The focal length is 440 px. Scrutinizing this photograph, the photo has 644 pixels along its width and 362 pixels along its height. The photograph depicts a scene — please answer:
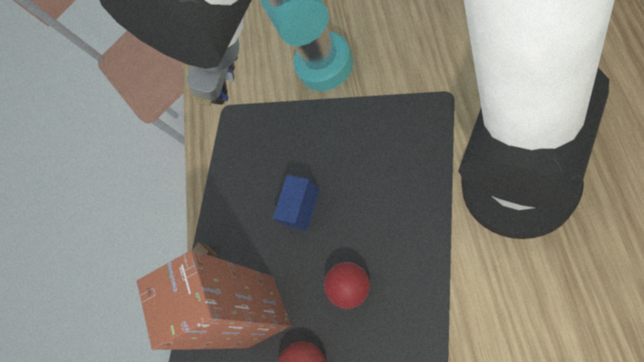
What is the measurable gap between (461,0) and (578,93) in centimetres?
43.5

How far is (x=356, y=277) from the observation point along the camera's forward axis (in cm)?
52.4

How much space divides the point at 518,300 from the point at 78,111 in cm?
237.1

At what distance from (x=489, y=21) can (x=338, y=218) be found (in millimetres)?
404

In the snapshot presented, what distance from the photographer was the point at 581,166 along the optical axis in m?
0.361

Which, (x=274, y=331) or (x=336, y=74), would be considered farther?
(x=336, y=74)

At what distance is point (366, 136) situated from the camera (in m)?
0.639

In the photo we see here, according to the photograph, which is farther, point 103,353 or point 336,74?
point 103,353

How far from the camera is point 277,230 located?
63.4 cm

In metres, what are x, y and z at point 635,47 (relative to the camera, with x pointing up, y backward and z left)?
(0.172, -0.559, -0.401)

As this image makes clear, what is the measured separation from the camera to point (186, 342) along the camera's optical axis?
0.443m

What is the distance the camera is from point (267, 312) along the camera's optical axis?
1.746ft

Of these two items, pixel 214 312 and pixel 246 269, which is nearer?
pixel 214 312

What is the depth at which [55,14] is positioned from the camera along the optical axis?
1.441 meters

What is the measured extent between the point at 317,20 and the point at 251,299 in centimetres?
35.7

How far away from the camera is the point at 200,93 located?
50.2cm

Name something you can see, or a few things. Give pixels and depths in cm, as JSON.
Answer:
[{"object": "box", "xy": [209, 304], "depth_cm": 41.5}, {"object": "ball", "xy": [346, 285], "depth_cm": 51.9}, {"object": "block", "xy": [296, 202], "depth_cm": 58.8}]

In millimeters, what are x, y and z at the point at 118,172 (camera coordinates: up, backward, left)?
(42, -2045, 950)
